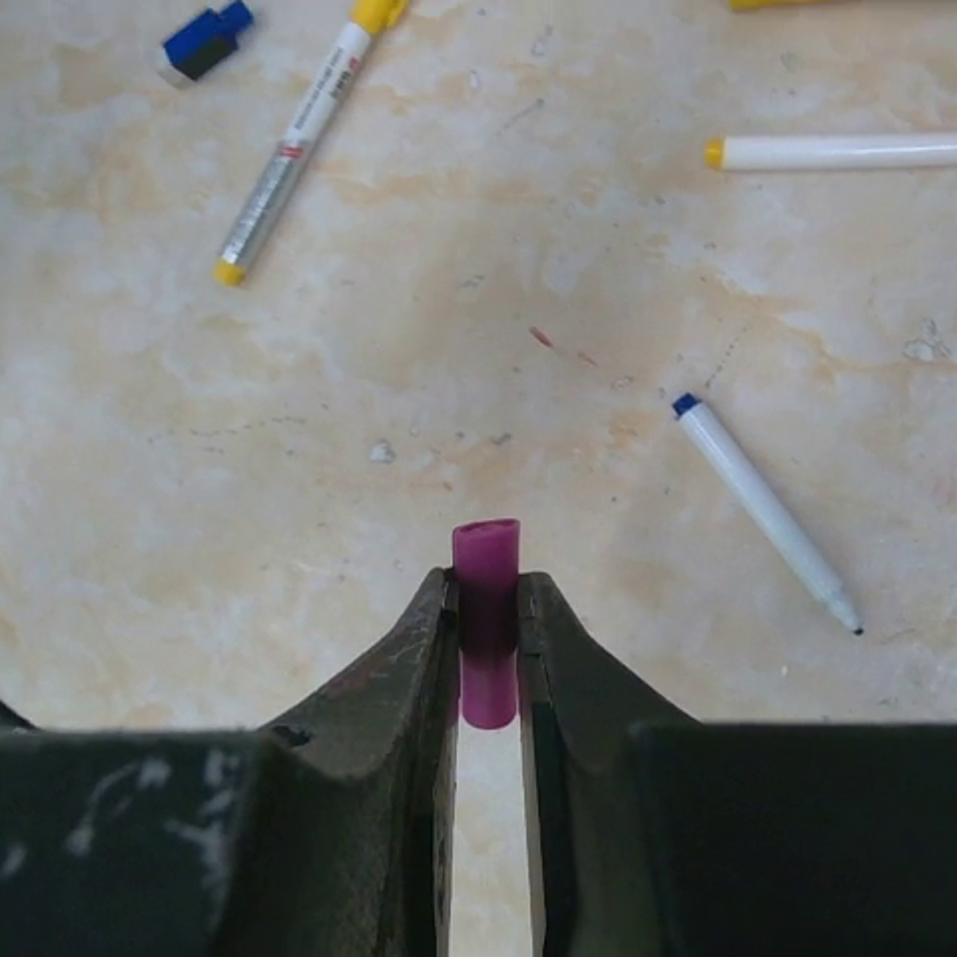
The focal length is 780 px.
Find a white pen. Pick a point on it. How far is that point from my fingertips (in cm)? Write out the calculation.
Where the fingertips would meet: at (496, 591), depth ≈ 14.9 cm
White pen: at (700, 423), depth ≈ 23.1 cm
Forward = object depth - fingertip depth = 23.1 - 14.9 = 8.2 cm
Right of the fingertips ≈ 5.8 cm
Down from the fingertips ≈ -3.8 cm
Distance = √(forward² + right² + down²) = √(8.2² + 5.8² + (-3.8)²) = 10.7 cm
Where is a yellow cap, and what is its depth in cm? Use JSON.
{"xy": [230, 274], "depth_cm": 27.9}
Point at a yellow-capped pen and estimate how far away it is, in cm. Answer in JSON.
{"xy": [284, 180], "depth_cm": 27.3}
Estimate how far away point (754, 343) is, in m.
0.235
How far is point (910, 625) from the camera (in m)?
0.221
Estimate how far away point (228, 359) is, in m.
0.287
